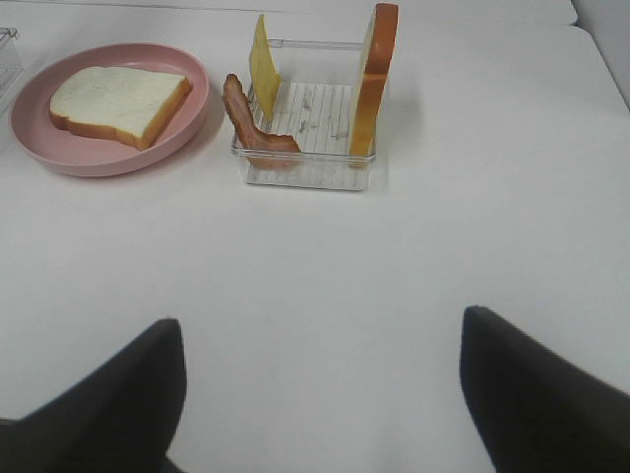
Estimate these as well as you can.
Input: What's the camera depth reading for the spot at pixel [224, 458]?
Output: approximately 325 millimetres
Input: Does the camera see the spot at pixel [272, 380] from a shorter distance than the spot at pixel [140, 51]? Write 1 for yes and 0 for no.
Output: 1
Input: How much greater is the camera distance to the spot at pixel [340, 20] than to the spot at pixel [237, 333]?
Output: approximately 293 millimetres
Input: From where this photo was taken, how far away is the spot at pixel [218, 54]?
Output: approximately 626 millimetres
